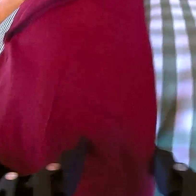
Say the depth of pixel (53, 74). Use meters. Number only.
0.181
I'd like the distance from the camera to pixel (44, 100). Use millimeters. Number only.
171
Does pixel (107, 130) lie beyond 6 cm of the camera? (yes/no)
Yes
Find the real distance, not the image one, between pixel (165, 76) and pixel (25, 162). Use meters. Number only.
0.183
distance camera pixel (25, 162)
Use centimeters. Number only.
14.7
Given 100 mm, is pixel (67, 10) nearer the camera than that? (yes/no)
No
